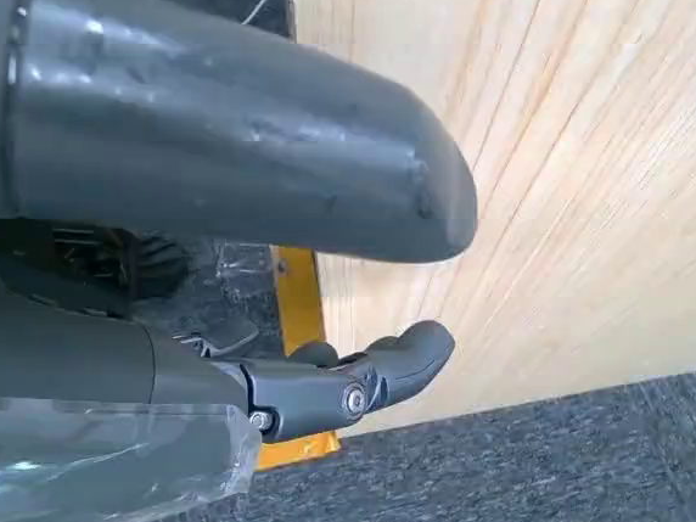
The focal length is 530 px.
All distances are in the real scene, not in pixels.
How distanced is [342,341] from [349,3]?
23.2 centimetres

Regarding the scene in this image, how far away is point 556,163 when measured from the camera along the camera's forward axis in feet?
0.632

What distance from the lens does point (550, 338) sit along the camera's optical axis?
16.37 inches

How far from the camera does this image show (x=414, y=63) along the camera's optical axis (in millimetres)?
137

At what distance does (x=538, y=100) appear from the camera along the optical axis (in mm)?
160

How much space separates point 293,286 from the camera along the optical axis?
760mm

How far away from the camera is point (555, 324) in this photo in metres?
0.381

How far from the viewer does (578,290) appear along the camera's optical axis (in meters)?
0.324

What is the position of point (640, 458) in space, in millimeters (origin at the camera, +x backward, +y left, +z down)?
(-654, -349, 237)

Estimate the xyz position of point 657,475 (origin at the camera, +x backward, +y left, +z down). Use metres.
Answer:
(-0.645, -0.364, 0.253)

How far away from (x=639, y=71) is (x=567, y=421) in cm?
60.3

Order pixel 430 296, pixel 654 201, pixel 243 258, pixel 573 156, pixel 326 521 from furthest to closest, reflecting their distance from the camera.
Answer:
pixel 243 258, pixel 326 521, pixel 430 296, pixel 654 201, pixel 573 156

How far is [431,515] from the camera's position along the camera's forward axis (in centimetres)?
62.4

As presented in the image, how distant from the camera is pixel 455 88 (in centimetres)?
14.8

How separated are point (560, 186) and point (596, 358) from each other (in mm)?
364

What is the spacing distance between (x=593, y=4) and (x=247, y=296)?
661mm

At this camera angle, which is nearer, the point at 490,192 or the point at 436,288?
the point at 490,192

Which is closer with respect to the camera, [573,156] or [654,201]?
[573,156]

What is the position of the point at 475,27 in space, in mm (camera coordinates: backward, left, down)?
(-131, -31, -57)

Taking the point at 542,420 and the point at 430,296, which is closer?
the point at 430,296

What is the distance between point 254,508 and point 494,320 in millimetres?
433

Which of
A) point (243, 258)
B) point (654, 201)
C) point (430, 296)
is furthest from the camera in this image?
point (243, 258)

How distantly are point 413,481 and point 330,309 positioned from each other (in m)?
0.445
